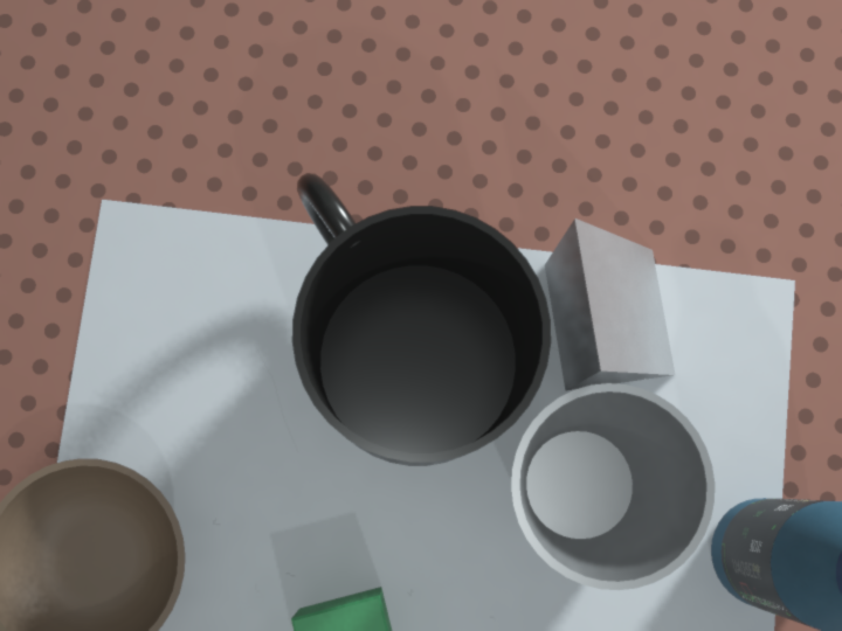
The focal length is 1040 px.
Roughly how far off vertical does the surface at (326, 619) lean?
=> Around 90 deg
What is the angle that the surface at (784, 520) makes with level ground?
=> Around 90 deg
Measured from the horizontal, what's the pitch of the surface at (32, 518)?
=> Around 50 deg
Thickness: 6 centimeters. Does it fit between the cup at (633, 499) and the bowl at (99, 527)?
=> Yes
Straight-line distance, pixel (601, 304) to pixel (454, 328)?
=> Around 9 centimeters
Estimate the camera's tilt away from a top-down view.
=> Around 9 deg
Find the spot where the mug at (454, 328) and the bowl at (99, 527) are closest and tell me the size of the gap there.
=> Around 7 centimeters
